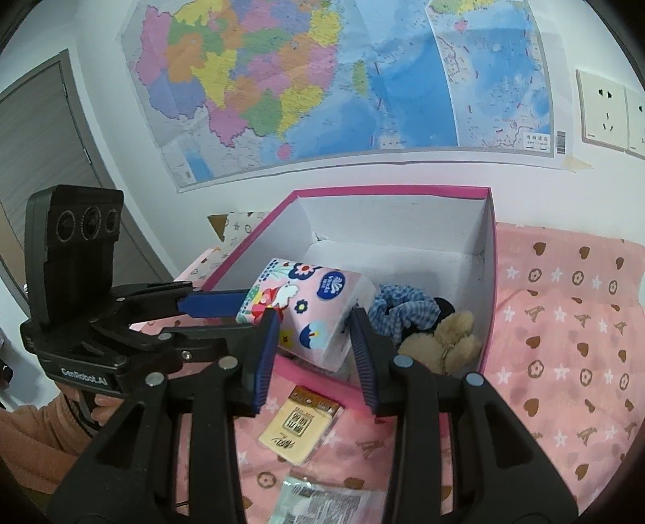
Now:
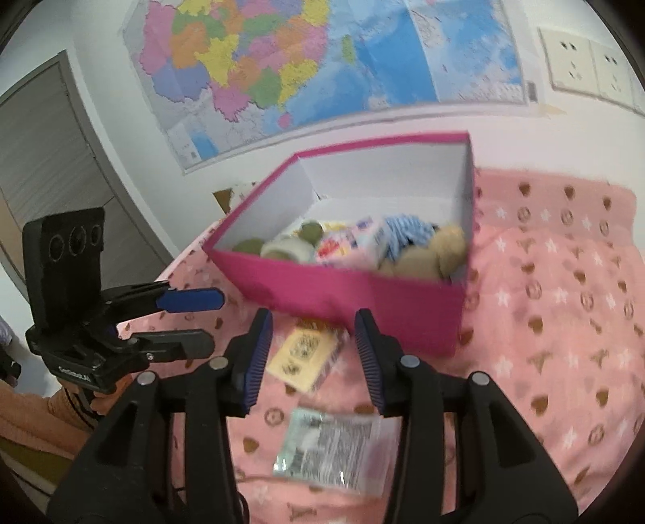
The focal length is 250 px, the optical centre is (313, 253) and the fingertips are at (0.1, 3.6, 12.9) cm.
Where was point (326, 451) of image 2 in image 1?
[316, 517]
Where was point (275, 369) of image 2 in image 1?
[267, 440]
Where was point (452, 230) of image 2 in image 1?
[462, 319]
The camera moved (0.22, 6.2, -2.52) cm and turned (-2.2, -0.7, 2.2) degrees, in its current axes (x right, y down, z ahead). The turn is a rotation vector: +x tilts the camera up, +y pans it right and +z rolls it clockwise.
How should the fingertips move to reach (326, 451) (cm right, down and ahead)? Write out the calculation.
Same point in image 1: (316, 517)
Lens distortion: too large to triangulate
Depth ≈ 15.1 cm
Right of the camera ≈ 1.1 cm
Down from the camera ≈ 15.6 cm
Offset = (right, down, depth) - fingertips = (1.1, 15.6, 15.1) - (0.1, 3.6, 12.9) = (1.0, 12.0, 2.2) cm
Between the fingers? no
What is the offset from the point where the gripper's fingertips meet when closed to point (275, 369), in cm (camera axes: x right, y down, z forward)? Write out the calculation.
Same point in image 1: (267, 440)
Lens distortion: too large to triangulate
Depth ≈ 21.9 cm
Right of the camera ≈ -3.6 cm
Down from the camera ≈ 11.1 cm
Offset = (right, down, depth) - fingertips = (-3.6, 11.1, 21.9) - (0.1, 3.6, 12.9) = (-3.7, 7.5, 9.0) cm
Between the fingers? no
